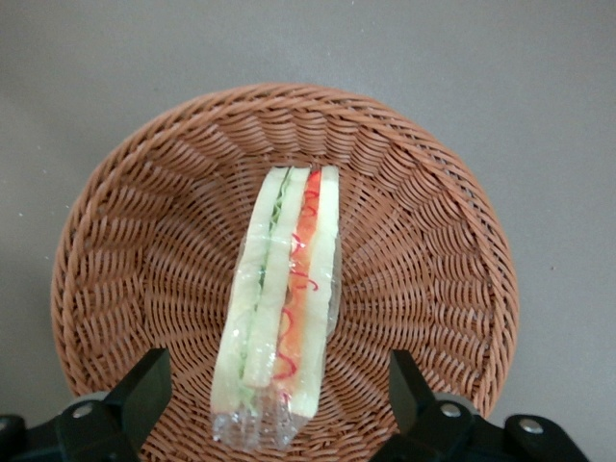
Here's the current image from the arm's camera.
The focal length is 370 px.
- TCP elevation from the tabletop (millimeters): 124
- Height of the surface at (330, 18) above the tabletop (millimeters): 0
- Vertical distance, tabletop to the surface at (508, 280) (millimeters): 58
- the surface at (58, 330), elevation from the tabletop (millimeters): 53
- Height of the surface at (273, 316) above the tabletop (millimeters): 107
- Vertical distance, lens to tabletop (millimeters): 276
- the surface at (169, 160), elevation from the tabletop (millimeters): 41
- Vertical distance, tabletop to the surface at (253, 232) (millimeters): 68
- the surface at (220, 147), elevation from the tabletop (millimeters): 29
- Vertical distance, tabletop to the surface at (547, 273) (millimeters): 0
